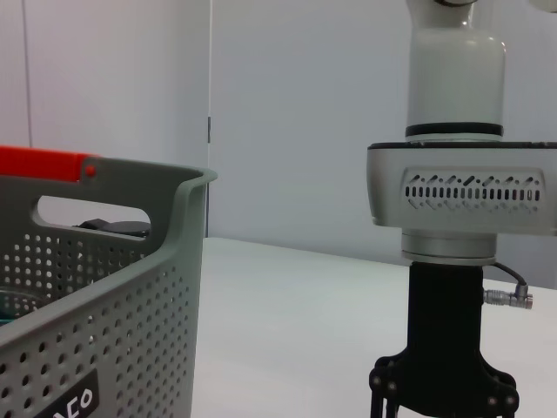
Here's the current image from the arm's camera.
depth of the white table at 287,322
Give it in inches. 23.0 inches
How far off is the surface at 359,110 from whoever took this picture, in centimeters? 81.9 centimeters
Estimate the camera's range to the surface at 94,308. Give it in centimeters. 25.0 centimeters
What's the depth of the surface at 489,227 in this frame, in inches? 10.2 inches
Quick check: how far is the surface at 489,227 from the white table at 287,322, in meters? 0.356 meters
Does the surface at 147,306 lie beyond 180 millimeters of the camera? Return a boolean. true
